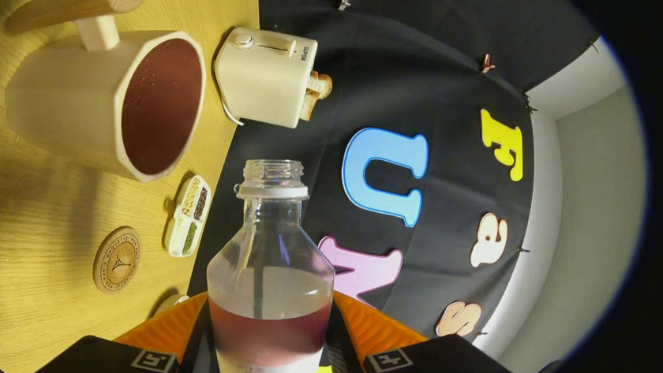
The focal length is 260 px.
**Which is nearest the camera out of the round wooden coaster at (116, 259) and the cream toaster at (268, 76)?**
The round wooden coaster.

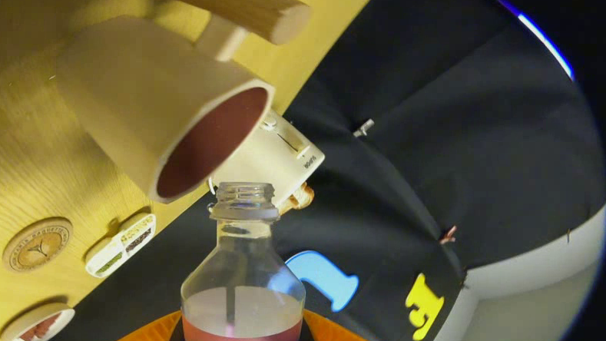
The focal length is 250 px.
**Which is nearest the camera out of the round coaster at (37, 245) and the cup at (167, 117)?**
The cup.

